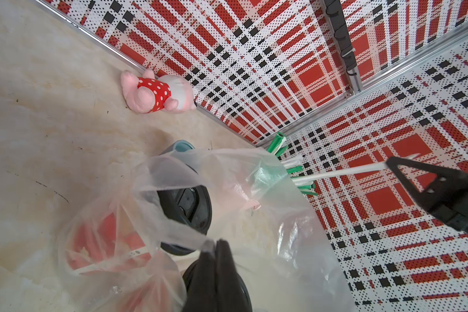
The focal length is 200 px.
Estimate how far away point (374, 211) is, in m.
0.630
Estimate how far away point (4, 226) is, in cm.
21.6
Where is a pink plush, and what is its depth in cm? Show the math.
Pixel: (167, 93)
Edges: (122, 91), (192, 90)
Size in pixels = √((192 - 122)² + (91 - 90)²) = 70 px
Physical size ≈ 16.3 cm
Depth = focal length · physical size / size in pixels = 200 · 16.3 / 70 = 46.6 cm
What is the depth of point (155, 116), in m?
0.487
